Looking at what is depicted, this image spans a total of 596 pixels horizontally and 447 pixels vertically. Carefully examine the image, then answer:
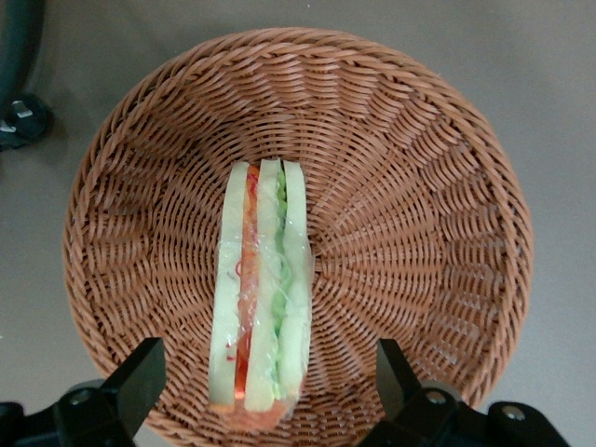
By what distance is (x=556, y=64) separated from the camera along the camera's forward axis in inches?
9.72

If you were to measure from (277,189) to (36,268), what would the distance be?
0.217m

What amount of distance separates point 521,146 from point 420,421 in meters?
0.233

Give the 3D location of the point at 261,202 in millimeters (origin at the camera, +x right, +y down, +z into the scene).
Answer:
(-24, -16, 218)

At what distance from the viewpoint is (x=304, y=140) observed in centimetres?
25.1

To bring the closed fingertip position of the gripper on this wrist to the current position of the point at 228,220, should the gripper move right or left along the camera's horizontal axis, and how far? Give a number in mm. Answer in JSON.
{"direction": "left", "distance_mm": 30}

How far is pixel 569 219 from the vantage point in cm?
26.3

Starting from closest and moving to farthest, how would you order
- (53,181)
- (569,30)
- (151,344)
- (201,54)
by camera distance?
(151,344) < (201,54) < (569,30) < (53,181)

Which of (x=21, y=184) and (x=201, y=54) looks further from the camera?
(x=21, y=184)

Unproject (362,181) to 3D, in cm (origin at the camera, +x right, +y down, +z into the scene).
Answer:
(4.3, -3.3, 25.1)

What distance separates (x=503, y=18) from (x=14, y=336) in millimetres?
447

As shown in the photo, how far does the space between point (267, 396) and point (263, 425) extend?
1.9cm

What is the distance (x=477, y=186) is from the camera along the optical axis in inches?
8.62

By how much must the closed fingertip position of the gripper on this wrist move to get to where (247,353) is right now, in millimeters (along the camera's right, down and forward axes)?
(-13, 7, 8)

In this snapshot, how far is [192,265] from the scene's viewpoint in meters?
0.272

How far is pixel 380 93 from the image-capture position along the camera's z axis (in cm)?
22.0

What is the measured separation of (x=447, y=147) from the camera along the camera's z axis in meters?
0.222

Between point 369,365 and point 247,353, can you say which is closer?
point 247,353

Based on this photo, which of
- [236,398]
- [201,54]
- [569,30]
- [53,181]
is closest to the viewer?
[236,398]

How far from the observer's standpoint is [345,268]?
0.854 ft

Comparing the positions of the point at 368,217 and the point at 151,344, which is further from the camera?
the point at 368,217

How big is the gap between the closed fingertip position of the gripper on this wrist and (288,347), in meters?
0.017

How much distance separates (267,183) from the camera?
22.8 centimetres

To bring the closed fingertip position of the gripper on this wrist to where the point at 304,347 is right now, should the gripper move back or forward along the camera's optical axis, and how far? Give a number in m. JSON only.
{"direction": "forward", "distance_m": 0.021}

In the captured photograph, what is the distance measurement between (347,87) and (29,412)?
0.371 m

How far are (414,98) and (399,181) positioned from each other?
59mm

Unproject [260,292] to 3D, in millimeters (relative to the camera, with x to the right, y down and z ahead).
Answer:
(-21, 33, 186)
